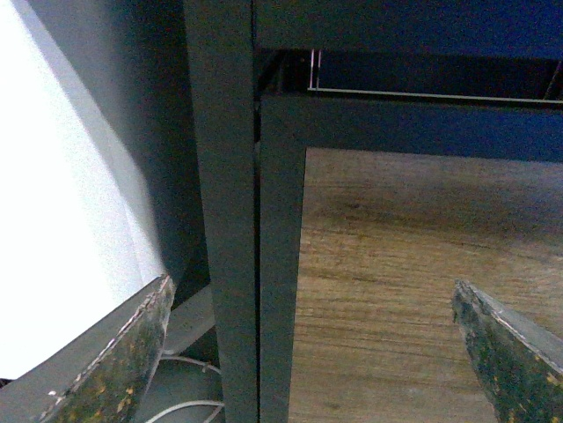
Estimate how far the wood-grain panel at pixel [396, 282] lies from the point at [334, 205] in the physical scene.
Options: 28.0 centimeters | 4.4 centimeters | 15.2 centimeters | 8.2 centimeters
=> 8.2 centimeters
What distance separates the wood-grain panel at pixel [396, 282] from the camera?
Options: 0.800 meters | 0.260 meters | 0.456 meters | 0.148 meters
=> 0.260 meters
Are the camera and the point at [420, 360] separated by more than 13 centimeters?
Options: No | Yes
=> Yes
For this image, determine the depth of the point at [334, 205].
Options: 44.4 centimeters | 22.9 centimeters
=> 22.9 centimeters
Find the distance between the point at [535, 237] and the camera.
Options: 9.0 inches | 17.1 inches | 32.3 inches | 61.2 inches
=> 9.0 inches
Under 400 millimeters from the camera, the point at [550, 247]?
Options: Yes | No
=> Yes
